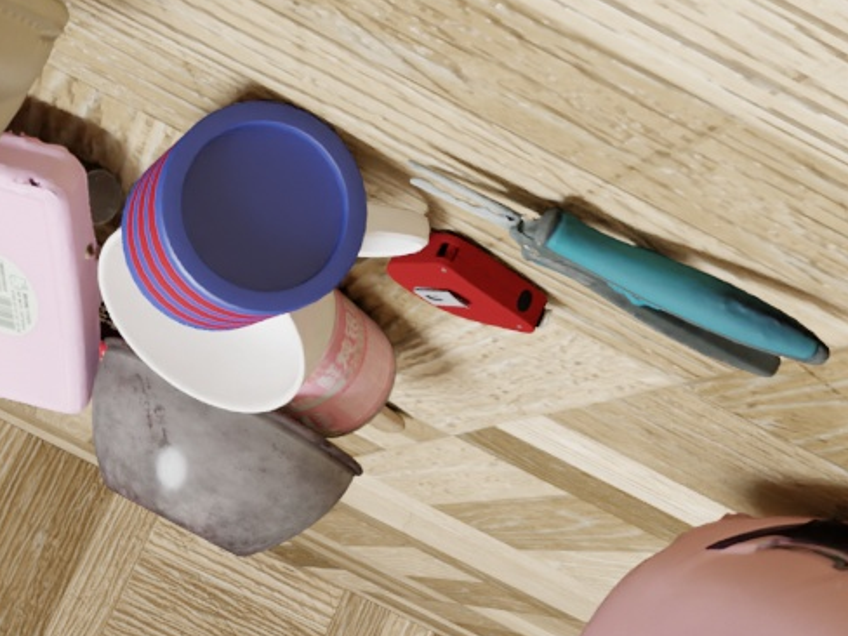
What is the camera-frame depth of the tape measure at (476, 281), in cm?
63.6
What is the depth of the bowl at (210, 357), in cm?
69.7
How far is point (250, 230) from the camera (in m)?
0.551
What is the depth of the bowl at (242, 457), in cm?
79.5
